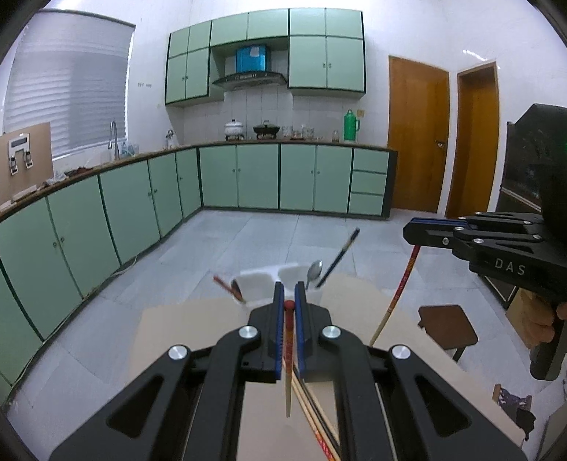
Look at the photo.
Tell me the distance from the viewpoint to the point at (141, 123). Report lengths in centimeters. 190.9 centimeters
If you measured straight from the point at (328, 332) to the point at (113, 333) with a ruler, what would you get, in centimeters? 131.0 centimeters
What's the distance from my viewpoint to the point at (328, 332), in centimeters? 7.3 centimeters
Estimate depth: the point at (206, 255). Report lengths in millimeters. 1622 millimeters
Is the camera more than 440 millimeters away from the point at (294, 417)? No
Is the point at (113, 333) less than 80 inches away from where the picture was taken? Yes
